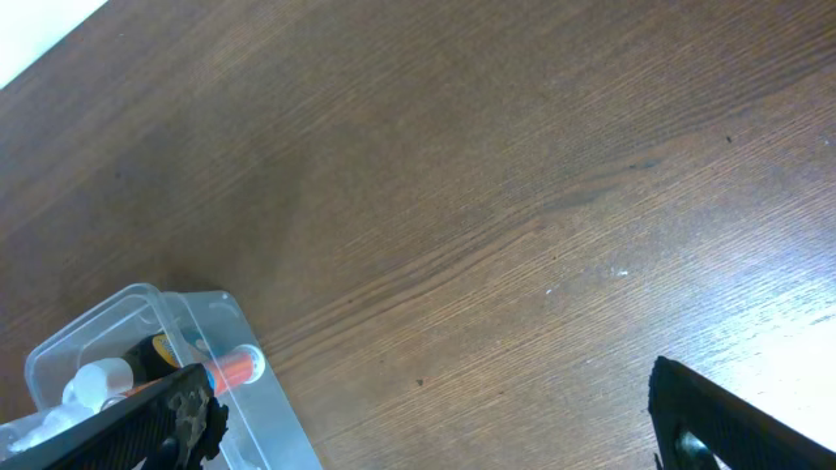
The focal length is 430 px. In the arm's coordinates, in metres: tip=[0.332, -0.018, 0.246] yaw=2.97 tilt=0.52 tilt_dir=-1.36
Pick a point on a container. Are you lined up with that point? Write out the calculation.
Container: pixel (265, 443)
Where the gripper would land: (481, 291)
Error right in the image: about -0.163 m
Error up in the image: about -0.116 m
Image right, in the arm's axes = (cos(yaw), sin(yaw)) = (cos(2.97), sin(2.97)) = (-0.985, 0.171)
Image up, in the arm's axes = (-sin(yaw), cos(yaw)) = (-0.171, -0.985)
Move = error right * image right + error up * image up = -0.163 * (-0.985, 0.171) + (-0.116) * (-0.171, -0.985) = (0.180, 0.086) m
Target = tip + move = (0.332, -0.018) + (0.180, 0.086) = (0.512, 0.068) m
Length of the move = sqrt(0.180^2 + 0.086^2) = 0.199 m
Lined up (within 0.02 m)? 0.199 >= 0.02, so no
